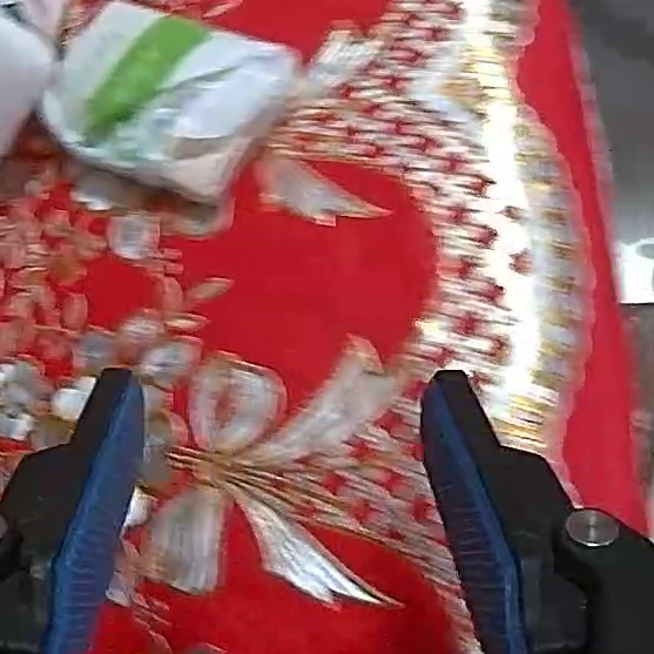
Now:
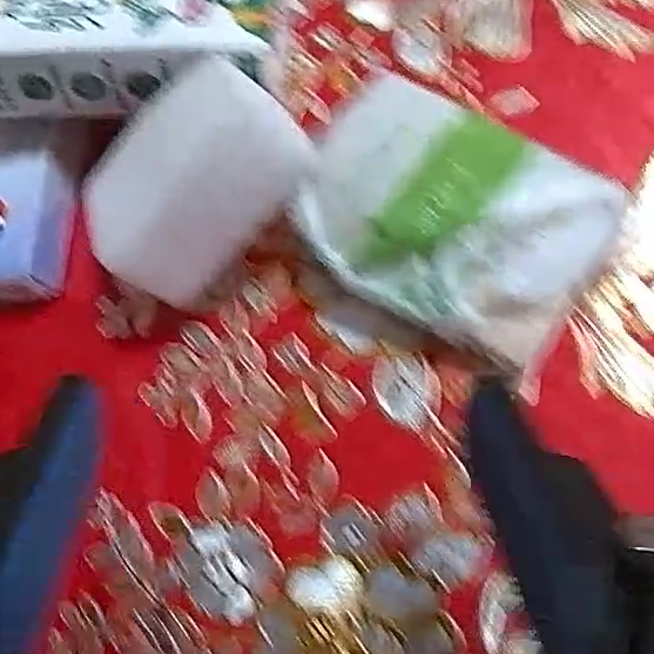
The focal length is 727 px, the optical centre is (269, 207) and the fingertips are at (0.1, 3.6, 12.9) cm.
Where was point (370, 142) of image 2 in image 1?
[92, 49]
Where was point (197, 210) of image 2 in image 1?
out of view
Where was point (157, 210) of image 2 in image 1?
out of view
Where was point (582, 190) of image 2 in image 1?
[246, 52]
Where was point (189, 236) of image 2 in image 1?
out of view
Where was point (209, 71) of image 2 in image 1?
out of view
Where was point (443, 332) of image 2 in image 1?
[143, 178]
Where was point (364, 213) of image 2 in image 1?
[83, 98]
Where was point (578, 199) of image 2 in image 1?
[240, 58]
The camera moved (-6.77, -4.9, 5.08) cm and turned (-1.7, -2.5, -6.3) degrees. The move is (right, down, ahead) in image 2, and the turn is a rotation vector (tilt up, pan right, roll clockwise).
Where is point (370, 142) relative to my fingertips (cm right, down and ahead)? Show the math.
In image 1: (92, 49)
Lens distortion: small
Corrected for the turn = (92, 49) rotated by (1.7, 2.5, 6.3) degrees = (144, 11)
Parallax in x = 144 - 370 = -226 px
Pixels from centre = 144 - 269 = -125 px
Depth = (focal length * move right - pixels from centre * move ahead) / parallax = (727 * (-6.77) - (-125) * 5.08) / (-226) = (-4921.79 - (-635)) / (-226) = -4286.79 / (-226) = 19.0 cm
Right of the camera = (x - centre x) * depth / focal length = (370 - 269) * 19.0 / 727 = 2.6 cm
Down from the camera = (y - centre y) * depth / focal length = (142 - 207) * 19.0 / 727 = -1.7 cm
Offset = (right, down, depth) - fingertips = (2.6, -1.7, 19.0) - (0.1, 3.6, 12.9) = (2.5, -5.3, 6.1) cm
Between the fingers? no
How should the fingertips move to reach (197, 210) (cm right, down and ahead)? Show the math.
In image 1: out of view, so can't triangulate
Depth ≈ 18.1 cm
Right of the camera = (x - centre x) * depth / focal length = (197 - 269) * 18.1 / 727 = -1.8 cm
Down from the camera = (y - centre y) * depth / focal length = (210 - 207) * 18.1 / 727 = 0.1 cm
Offset = (right, down, depth) - fingertips = (-1.8, 0.1, 18.1) - (0.1, 3.6, 12.9) = (-1.9, -3.5, 5.2) cm
Between the fingers? no
